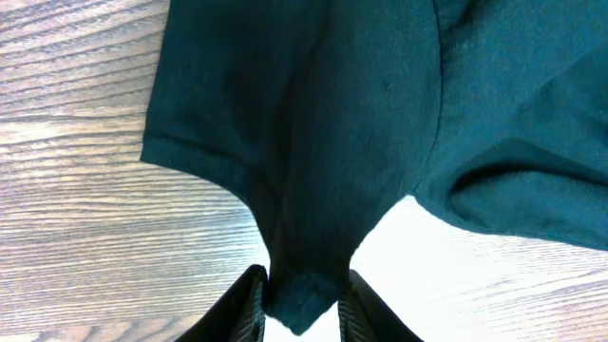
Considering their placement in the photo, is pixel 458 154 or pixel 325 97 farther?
pixel 458 154

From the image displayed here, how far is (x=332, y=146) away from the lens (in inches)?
5.71

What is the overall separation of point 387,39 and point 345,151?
0.05 metres

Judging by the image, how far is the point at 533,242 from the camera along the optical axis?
0.732 feet

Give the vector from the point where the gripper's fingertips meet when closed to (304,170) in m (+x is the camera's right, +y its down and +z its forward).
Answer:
(0.001, -0.034, 0.050)

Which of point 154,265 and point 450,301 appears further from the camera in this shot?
point 450,301

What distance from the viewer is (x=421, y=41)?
0.15 metres

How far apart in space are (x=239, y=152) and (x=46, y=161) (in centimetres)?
10.8

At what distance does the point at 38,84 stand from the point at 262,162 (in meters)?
0.12

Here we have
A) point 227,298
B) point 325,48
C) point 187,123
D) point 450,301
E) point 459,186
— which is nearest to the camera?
point 227,298

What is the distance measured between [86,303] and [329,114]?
0.732ft

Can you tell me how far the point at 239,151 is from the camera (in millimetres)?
170

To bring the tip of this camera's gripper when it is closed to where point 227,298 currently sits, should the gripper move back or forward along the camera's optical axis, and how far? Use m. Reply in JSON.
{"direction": "back", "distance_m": 0.025}

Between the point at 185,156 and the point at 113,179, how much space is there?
4.7 centimetres

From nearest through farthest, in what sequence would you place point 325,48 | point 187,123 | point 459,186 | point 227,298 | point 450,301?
point 227,298
point 325,48
point 187,123
point 459,186
point 450,301

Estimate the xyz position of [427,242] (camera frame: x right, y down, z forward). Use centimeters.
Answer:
(8.5, 5.0, 21.5)

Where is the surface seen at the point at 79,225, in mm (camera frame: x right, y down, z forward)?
(-141, 34, 191)

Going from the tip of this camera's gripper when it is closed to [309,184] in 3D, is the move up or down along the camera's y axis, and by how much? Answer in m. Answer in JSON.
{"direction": "up", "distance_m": 0.028}

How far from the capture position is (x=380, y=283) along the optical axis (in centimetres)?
23.2

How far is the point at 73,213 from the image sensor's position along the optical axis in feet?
0.61

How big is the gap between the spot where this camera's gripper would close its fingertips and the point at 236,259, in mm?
128

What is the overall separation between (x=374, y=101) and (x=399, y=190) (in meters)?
0.05

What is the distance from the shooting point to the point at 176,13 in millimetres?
140

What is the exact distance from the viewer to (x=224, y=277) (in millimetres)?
219

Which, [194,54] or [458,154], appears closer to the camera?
[194,54]

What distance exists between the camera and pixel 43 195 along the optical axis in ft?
0.59

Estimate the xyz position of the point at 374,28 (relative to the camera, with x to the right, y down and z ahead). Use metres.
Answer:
(0.031, -0.064, 0.138)
